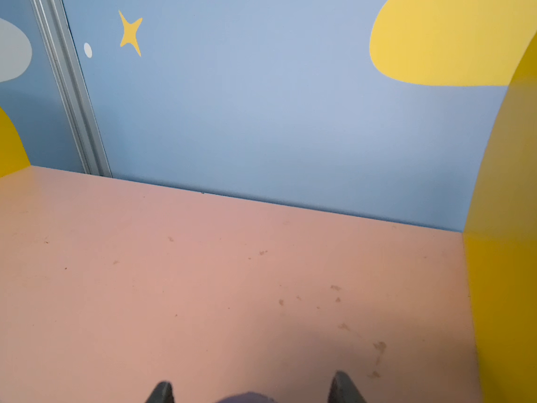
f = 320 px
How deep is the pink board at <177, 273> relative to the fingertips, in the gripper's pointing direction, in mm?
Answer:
101
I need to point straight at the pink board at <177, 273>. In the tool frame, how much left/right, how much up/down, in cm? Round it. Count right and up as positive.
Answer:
(-4, -3)
